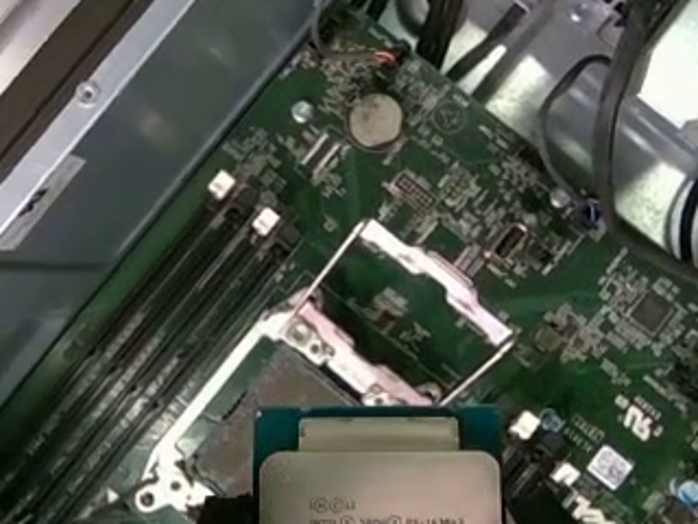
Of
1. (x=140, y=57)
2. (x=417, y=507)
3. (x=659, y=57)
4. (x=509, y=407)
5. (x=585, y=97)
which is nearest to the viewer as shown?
(x=417, y=507)

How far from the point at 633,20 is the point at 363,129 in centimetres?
10.5

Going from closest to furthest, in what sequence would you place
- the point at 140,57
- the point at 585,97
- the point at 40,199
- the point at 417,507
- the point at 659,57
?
the point at 417,507 < the point at 140,57 < the point at 40,199 < the point at 659,57 < the point at 585,97

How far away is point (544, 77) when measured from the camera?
335 mm

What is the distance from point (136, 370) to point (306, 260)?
74 millimetres

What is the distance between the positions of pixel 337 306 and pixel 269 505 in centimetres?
17.4

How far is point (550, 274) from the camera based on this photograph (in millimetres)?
321

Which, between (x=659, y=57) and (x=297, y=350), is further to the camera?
(x=297, y=350)

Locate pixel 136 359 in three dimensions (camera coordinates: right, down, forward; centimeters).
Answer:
(-7.9, 3.6, 32.0)

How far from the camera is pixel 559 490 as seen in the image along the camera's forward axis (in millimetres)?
318

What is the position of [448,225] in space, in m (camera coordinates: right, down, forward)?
(0.037, -0.014, 0.321)

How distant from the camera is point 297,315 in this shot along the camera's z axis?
12.30 inches

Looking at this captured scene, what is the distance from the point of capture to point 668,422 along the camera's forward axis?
320mm

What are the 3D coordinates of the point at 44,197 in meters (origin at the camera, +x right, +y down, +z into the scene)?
(-0.076, -0.016, 0.213)

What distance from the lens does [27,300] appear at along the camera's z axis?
264 millimetres

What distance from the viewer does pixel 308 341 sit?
0.314m

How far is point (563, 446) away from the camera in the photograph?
0.318m

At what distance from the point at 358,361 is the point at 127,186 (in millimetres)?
103

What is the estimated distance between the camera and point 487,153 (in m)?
0.321

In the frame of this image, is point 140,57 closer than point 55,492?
Yes

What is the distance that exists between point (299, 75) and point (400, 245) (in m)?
0.074

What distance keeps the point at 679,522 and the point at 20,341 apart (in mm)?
245
